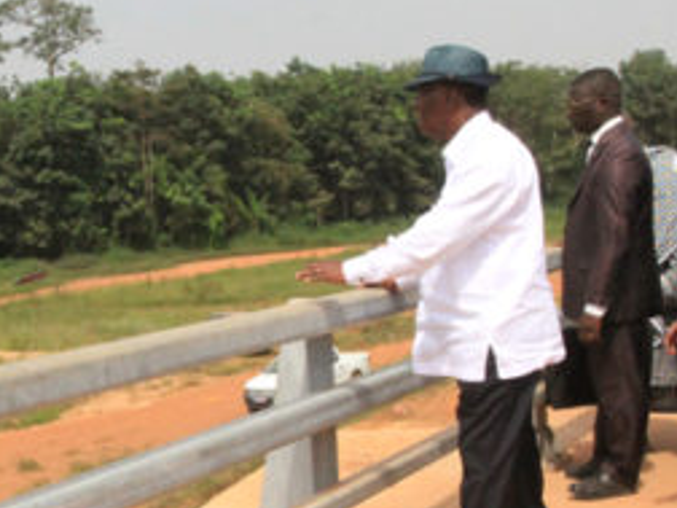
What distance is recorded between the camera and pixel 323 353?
417 centimetres

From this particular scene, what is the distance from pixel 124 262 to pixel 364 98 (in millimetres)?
17403

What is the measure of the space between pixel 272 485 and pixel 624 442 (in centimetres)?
207

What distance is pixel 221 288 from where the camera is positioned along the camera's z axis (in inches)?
1365

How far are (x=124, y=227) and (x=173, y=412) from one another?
114ft

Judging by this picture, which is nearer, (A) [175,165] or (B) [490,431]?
(B) [490,431]

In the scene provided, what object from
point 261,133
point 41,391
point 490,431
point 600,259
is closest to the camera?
point 41,391

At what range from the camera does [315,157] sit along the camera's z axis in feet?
194

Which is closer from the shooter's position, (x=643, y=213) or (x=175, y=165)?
(x=643, y=213)

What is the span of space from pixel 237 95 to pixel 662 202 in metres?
50.3

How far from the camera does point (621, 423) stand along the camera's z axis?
5.69 meters

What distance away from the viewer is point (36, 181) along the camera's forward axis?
155ft

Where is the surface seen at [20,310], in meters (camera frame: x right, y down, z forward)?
(-7.98, 1.40, 33.48)

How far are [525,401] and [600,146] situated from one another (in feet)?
6.10

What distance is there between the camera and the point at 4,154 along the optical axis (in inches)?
1880

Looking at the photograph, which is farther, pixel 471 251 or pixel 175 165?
pixel 175 165

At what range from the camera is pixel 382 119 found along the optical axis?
5972 cm

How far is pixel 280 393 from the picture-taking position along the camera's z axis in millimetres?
4075

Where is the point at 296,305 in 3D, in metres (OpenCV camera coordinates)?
(-0.12, 0.15, 3.97)

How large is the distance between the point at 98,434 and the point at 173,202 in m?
35.7

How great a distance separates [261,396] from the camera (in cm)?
1209

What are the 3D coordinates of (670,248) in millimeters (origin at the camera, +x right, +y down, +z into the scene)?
(1433, -16, 6231)

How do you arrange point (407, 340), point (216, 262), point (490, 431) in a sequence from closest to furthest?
point (490, 431) < point (407, 340) < point (216, 262)
